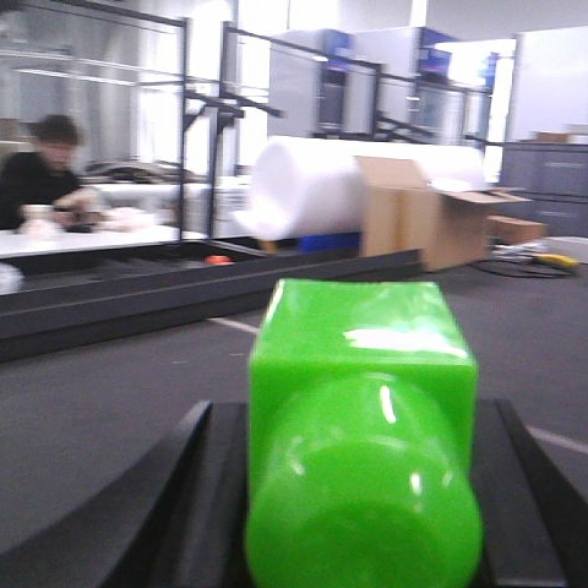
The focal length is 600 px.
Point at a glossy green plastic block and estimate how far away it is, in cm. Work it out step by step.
Position in the image: (361, 355)
Edge pixels: (249, 433), (473, 433)
Apparent size = 473 - 249 = 224 px
Actual size ≈ 3.6 cm
Distance from the camera = focal length × actual size / apparent size = 600 × 3.6 / 224 = 9.6 cm
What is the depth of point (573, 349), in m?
1.165
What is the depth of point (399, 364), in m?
0.097
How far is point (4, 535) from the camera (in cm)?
55.9
